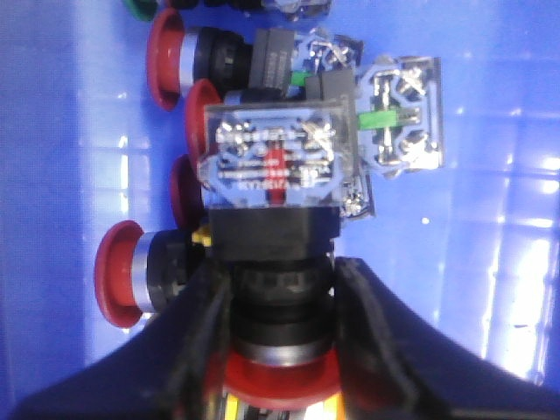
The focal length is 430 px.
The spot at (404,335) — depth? around 79 mm
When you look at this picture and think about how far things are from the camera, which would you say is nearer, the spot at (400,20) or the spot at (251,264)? the spot at (251,264)
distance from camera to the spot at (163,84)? around 163 mm
